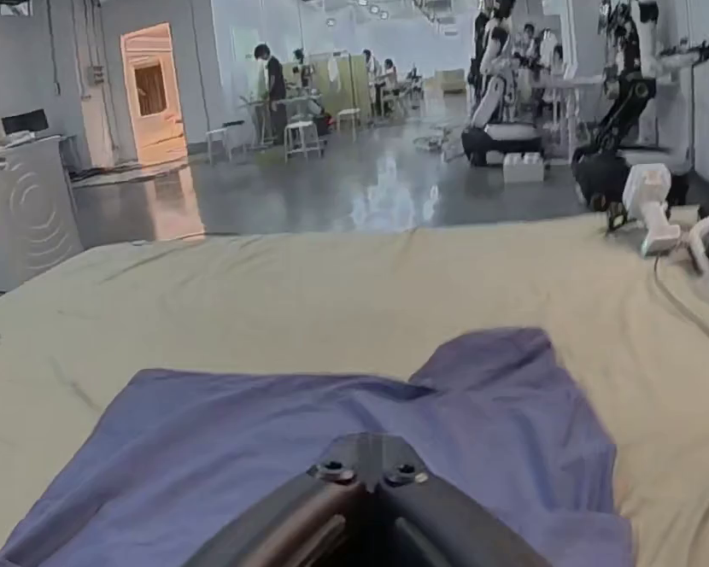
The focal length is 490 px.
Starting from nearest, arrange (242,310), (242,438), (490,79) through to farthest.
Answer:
(242,438) < (242,310) < (490,79)

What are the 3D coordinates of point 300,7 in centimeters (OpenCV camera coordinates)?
(-92.2, -443.5, 695.0)

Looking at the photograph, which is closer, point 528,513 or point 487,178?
point 528,513

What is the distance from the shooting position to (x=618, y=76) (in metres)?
2.399

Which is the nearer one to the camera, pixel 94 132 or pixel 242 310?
pixel 242 310

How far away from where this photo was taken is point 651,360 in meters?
0.586

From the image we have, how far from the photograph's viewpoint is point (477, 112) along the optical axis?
4.003 m

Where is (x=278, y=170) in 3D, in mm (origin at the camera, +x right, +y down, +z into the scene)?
(-864, -1269, 5341)

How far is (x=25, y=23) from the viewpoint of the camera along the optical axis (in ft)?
19.521

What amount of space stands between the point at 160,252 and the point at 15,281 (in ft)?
6.016

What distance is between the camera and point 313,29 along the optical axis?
7021 mm

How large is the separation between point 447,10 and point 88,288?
722.2 centimetres

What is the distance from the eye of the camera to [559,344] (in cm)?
66.7

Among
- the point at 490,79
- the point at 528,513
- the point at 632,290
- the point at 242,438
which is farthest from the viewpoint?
the point at 490,79

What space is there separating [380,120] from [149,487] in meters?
6.988

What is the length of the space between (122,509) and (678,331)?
777 millimetres

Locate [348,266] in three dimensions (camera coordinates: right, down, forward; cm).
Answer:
(-1.4, -3.6, 106.3)

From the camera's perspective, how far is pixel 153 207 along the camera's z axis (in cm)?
445.1

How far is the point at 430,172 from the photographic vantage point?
431.5cm

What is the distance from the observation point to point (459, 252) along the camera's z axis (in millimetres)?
1064

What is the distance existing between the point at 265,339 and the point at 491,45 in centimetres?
384.4

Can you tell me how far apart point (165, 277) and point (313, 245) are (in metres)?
0.378

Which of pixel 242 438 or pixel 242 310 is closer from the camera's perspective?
pixel 242 438
